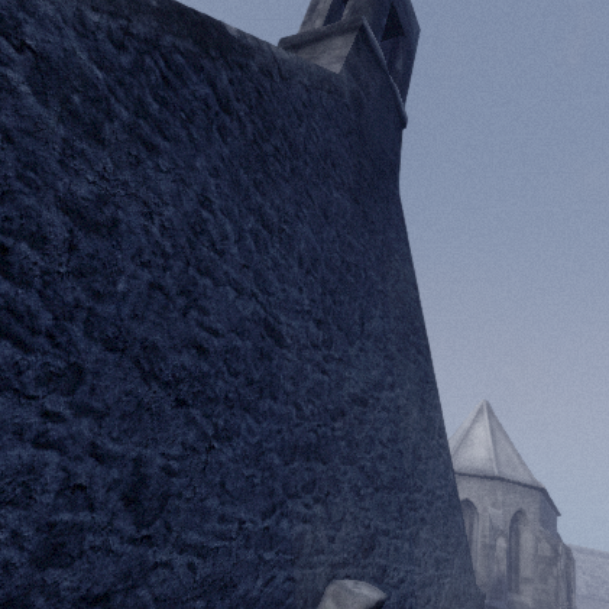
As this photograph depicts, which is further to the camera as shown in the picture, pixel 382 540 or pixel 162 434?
pixel 382 540

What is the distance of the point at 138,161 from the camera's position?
2.82 meters

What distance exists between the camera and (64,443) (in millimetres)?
2474

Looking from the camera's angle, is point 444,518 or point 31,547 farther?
point 444,518

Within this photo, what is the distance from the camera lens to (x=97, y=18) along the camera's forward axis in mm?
2570

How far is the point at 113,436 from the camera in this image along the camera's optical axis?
2.71m

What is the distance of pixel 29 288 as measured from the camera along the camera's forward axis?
2.31m

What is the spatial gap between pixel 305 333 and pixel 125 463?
213cm

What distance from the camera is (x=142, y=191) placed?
2.85m

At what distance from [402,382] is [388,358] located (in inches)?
21.9

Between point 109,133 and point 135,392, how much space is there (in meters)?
1.48

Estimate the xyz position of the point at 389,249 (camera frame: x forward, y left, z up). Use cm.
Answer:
(630, -120, 77)

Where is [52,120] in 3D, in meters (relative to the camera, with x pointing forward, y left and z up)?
(2.38, 1.23, 0.92)

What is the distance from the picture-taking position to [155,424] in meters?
2.96

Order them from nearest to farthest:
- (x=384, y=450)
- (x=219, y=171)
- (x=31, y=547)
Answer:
(x=31, y=547)
(x=219, y=171)
(x=384, y=450)

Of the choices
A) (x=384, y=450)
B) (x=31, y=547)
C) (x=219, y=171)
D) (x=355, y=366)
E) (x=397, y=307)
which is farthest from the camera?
(x=397, y=307)

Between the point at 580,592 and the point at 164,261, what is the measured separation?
80563 millimetres

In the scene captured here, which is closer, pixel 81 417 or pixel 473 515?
pixel 81 417

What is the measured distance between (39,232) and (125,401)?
1.03 m

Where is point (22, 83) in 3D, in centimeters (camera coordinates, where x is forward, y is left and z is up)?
(225, 131, 104)

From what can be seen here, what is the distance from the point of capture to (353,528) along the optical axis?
5.13 m

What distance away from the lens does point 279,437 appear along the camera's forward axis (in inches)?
163

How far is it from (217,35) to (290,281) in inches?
81.0
